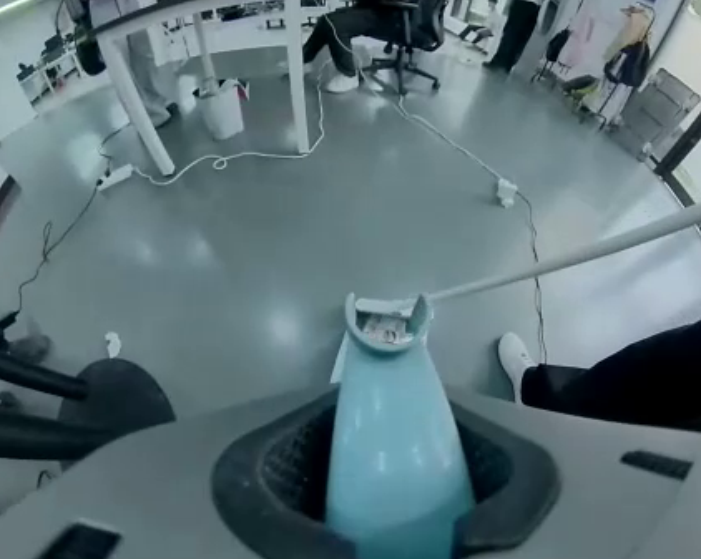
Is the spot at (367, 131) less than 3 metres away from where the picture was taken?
yes
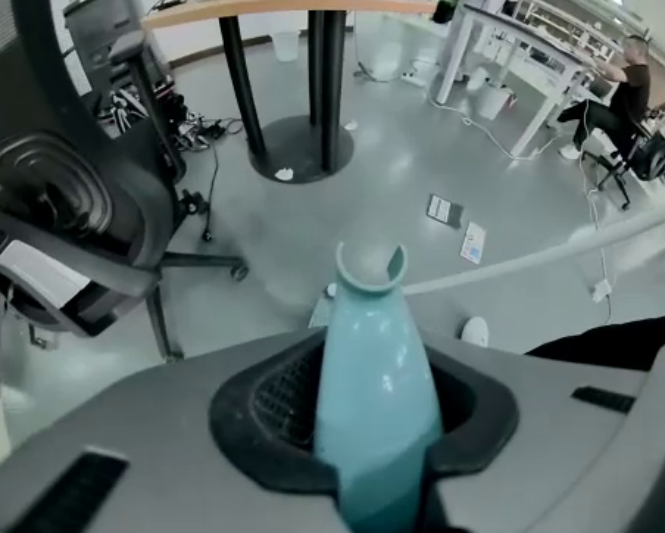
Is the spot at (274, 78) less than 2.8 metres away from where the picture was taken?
yes
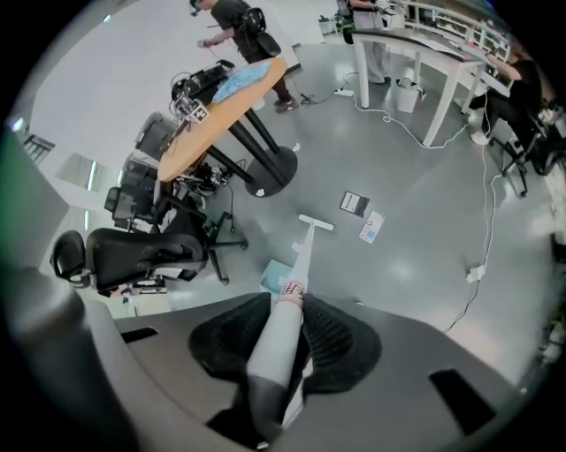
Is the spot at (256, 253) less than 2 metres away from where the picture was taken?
yes
